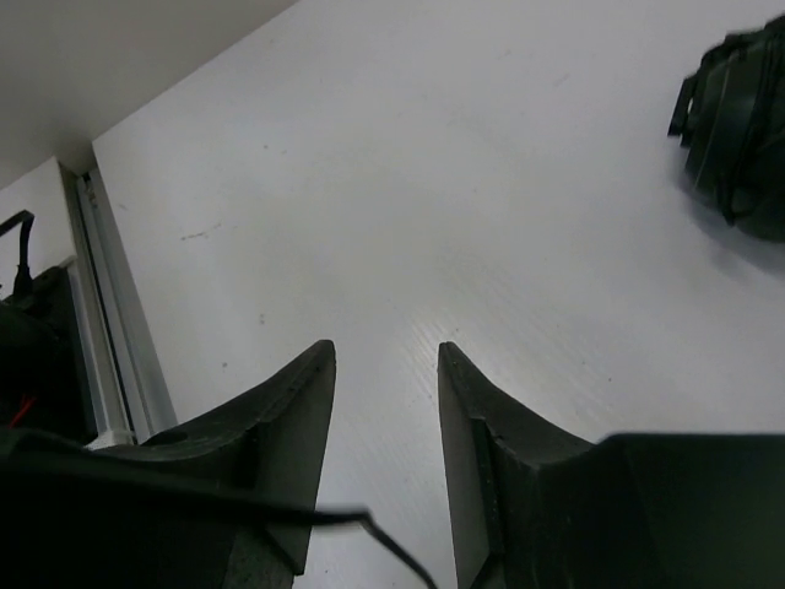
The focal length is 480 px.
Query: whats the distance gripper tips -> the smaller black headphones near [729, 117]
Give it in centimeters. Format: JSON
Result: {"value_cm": 21.5}
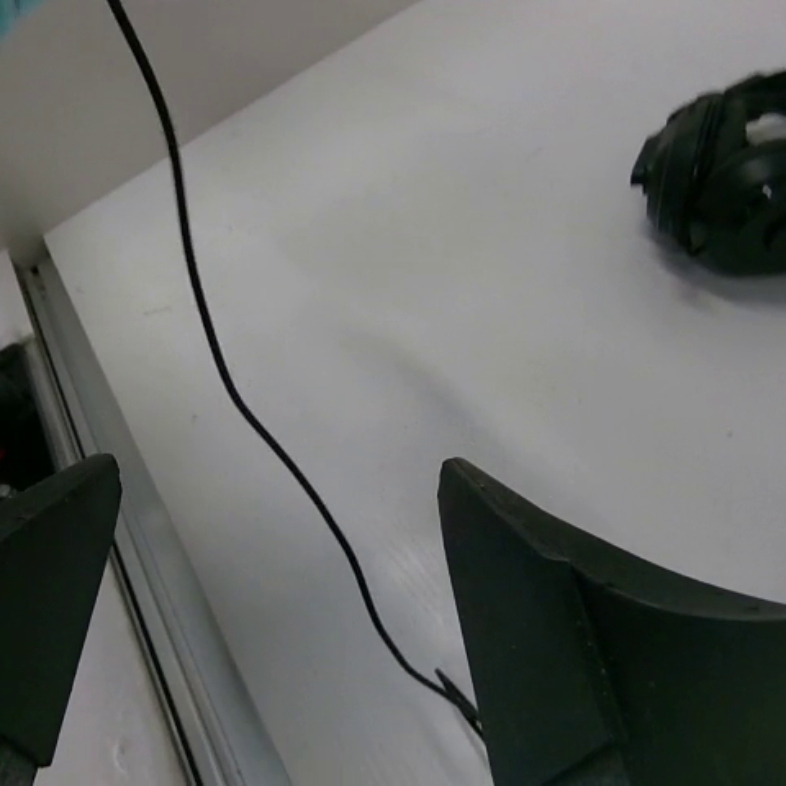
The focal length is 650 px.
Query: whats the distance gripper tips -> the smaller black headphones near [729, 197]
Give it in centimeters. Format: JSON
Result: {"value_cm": 31.1}
